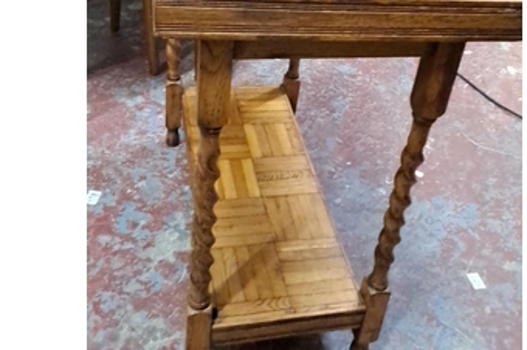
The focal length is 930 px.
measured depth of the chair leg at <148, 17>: 240.0 centimeters
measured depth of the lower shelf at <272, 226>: 190.3 centimeters
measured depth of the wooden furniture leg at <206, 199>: 151.7 centimeters
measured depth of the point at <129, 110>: 238.1 centimeters
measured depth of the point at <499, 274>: 205.8 centimeters
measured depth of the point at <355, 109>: 255.6 centimeters
